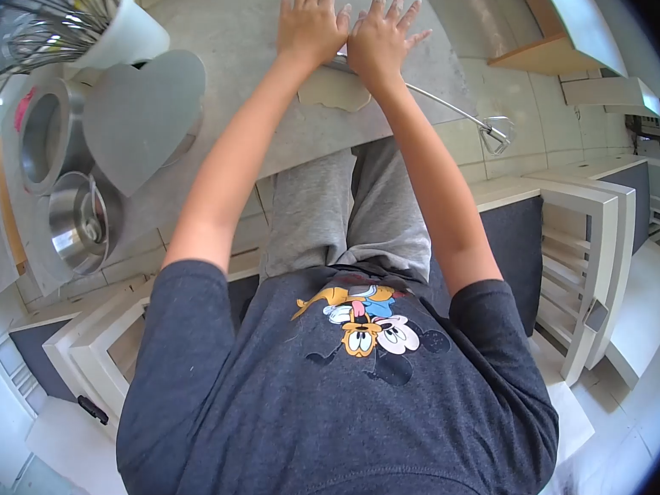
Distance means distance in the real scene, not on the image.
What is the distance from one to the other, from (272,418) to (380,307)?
157 mm

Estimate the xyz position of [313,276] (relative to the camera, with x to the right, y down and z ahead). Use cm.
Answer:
(-2.4, 4.1, 36.8)

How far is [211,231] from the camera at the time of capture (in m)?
0.205

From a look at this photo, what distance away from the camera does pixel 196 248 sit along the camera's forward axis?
0.197m

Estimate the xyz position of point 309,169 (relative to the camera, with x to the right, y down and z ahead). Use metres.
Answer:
(-0.028, -0.109, 0.357)

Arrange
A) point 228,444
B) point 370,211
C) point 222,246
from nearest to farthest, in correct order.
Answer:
point 228,444 → point 222,246 → point 370,211

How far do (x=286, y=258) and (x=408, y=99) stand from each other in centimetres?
28.1

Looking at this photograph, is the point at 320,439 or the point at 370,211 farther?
the point at 370,211

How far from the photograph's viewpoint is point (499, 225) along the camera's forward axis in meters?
0.581

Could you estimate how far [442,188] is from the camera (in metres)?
0.241

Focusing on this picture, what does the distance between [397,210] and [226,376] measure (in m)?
0.368

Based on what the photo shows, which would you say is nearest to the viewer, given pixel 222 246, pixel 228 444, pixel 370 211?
pixel 228 444

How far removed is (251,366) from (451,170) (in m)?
0.257

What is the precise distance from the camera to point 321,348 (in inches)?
7.88

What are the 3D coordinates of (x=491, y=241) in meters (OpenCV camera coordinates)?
(0.415, -0.018, 0.580)

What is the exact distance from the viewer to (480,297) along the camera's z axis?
207 mm

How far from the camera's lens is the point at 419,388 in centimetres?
16.6

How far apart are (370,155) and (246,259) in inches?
18.88

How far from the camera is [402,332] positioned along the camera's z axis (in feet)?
0.714

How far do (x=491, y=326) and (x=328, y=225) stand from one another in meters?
0.258

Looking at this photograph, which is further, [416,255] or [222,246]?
[416,255]

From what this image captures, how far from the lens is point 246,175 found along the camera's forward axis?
235 mm
